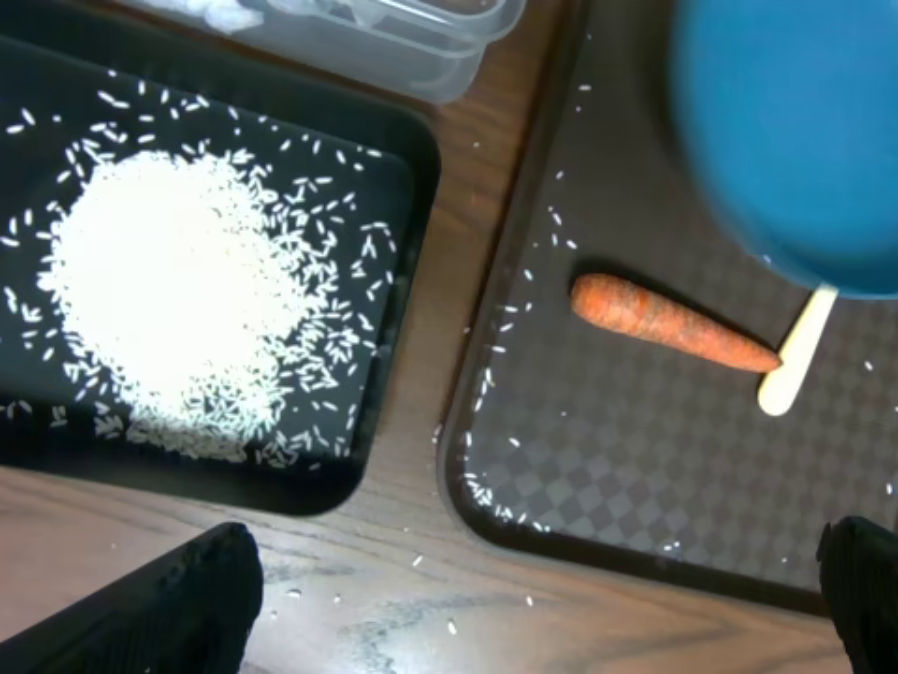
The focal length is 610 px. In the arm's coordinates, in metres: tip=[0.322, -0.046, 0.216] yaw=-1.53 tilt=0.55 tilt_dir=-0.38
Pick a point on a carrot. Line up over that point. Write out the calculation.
Carrot: at (616, 306)
Where the gripper would land: (425, 420)
Offset right in the picture: about 0.091 m
Offset up in the picture: about 0.059 m
Picture right, in the arm's axes = (cos(yaw), sin(yaw)) = (cos(-1.53), sin(-1.53)) = (0.041, -0.999)
Picture up, in the arm's axes = (-sin(yaw), cos(yaw)) = (0.999, 0.041)
Move = offset right * picture right + offset up * picture up = 0.091 * (0.041, -0.999) + 0.059 * (0.999, 0.041) = (0.063, -0.088) m
Target = tip + move = (0.322, -0.046) + (0.063, -0.088) = (0.385, -0.134) m
Distance to move = sqrt(0.063^2 + (-0.088)^2) = 0.108 m
Lined up to begin with (within 0.02 m)? 0.108 >= 0.02, so no
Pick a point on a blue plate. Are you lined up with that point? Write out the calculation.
Blue plate: at (844, 100)
Where the gripper would land: (425, 420)
Offset right in the picture: about 0.204 m
Offset up in the picture: about 0.167 m
Picture right, in the arm's axes = (cos(yaw), sin(yaw)) = (cos(-1.53), sin(-1.53)) = (0.041, -0.999)
Picture up, in the arm's axes = (-sin(yaw), cos(yaw)) = (0.999, 0.041)
Move = offset right * picture right + offset up * picture up = 0.204 * (0.041, -0.999) + 0.167 * (0.999, 0.041) = (0.175, -0.197) m
Target = tip + move = (0.322, -0.046) + (0.175, -0.197) = (0.497, -0.243) m
Distance to move = sqrt(0.175^2 + (-0.197)^2) = 0.264 m
Lined up (within 0.02 m)? 0.264 >= 0.02, so no
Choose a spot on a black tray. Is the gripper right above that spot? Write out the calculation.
Black tray: at (75, 49)
Where the gripper would land: (425, 420)
Offset right in the picture: about -0.162 m
Offset up in the picture: about 0.171 m
Picture right, in the arm's axes = (cos(yaw), sin(yaw)) = (cos(-1.53), sin(-1.53)) = (0.041, -0.999)
Picture up, in the arm's axes = (-sin(yaw), cos(yaw)) = (0.999, 0.041)
Move = offset right * picture right + offset up * picture up = -0.162 * (0.041, -0.999) + 0.171 * (0.999, 0.041) = (0.164, 0.169) m
Target = tip + move = (0.322, -0.046) + (0.164, 0.169) = (0.486, 0.123) m
Distance to move = sqrt(0.164^2 + 0.169^2) = 0.235 m
Lined up (within 0.02 m)? 0.235 >= 0.02, so no
